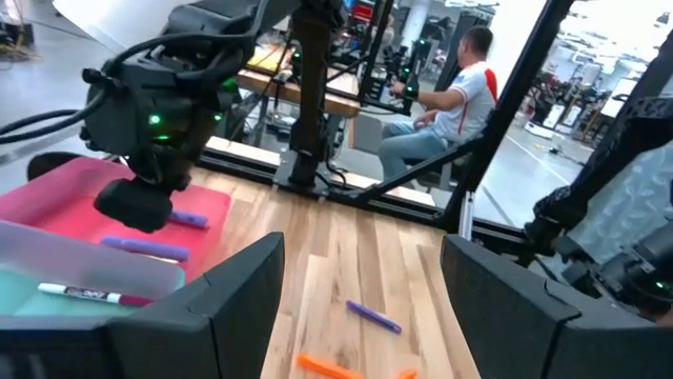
(1) From the camera, how far is the surface at <552, 113>?
Solution: Roughly 487 cm
(2) Range to the surface at <38, 39>?
Solution: Roughly 392 cm
(3) What's the depth of the surface at <541, 93> in this frame?
Solution: Roughly 490 cm
(4) What's the z-distance of the surface at <629, 77> from the camera?
Solution: Roughly 438 cm
(5) the camera and the surface at <614, 99> more than 300 cm apart? Answer yes or no.
Solution: Yes
(6) Okay, the surface at <166, 324> versus the surface at <527, 318>: which one's closer to the camera?
Solution: The surface at <166, 324>
(7) If I drew a straight line from the surface at <38, 39> to the surface at <541, 93>, how long would it be?
Solution: Roughly 650 cm
(8) Estimate how far the surface at <527, 318> lies from the surface at <552, 113> in the physical scene.
Solution: Roughly 581 cm
